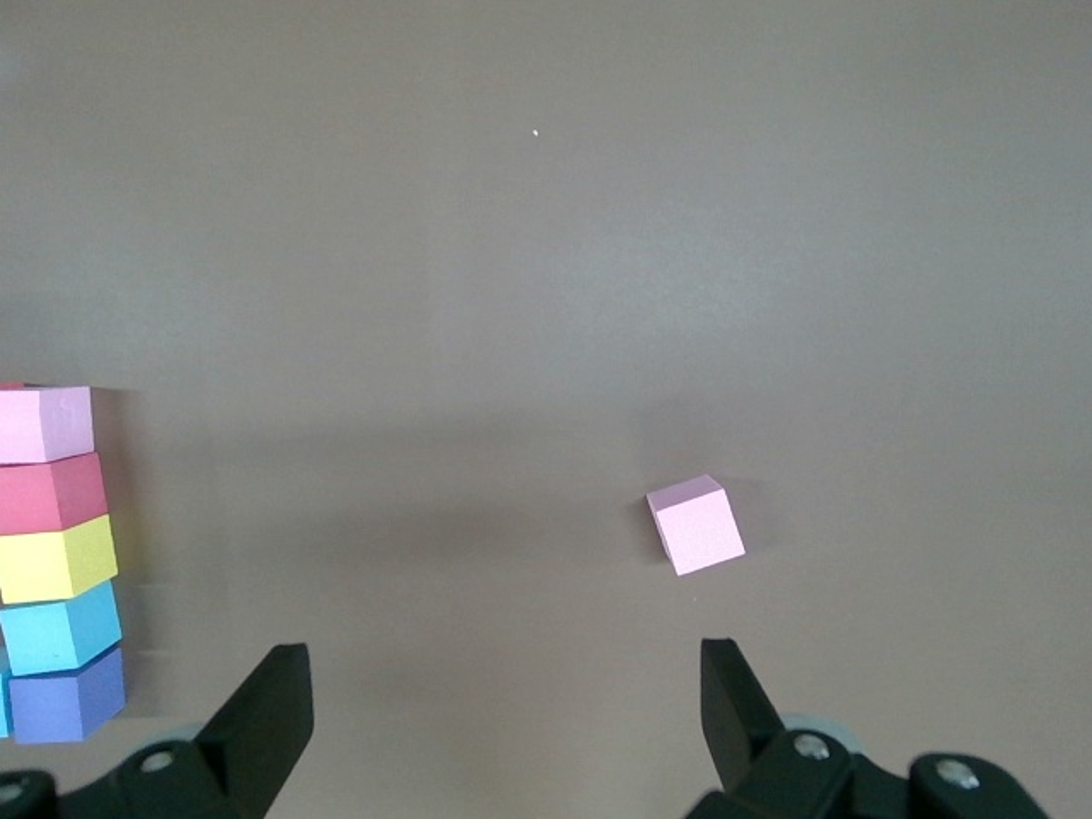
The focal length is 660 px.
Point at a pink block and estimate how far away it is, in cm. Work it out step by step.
Location: (691, 511)
Opposite edges: (682, 484), (709, 564)
Apparent span = √((709 - 682)² + (564 - 484)²) = 84 px
Real span ≈ 7.3 cm
Distance from the camera = focal length × real span / apparent span = 660 × 7.3 / 84 = 57.4 cm
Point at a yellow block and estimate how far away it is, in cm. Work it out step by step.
Location: (46, 563)
Opposite edges: (50, 533), (62, 597)
Apparent span = √((62 - 50)² + (597 - 533)²) = 65 px
Real span ≈ 5.7 cm
Distance from the camera = focal length × real span / apparent span = 660 × 5.7 / 65 = 57.9 cm
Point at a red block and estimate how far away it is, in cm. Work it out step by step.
Location: (58, 495)
Opposite edges: (45, 463), (55, 531)
Apparent span = √((55 - 45)² + (531 - 463)²) = 69 px
Real span ≈ 5.9 cm
Distance from the camera = focal length × real span / apparent span = 660 × 5.9 / 69 = 56.4 cm
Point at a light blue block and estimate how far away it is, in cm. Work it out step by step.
Location: (58, 635)
Opposite edges: (55, 603), (72, 667)
Apparent span = √((72 - 55)² + (667 - 603)²) = 66 px
Real span ≈ 6.0 cm
Distance from the camera = focal length × real span / apparent span = 660 × 6.0 / 66 = 60.0 cm
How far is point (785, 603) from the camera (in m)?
0.623
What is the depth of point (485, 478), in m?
0.614
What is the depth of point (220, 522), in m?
0.623
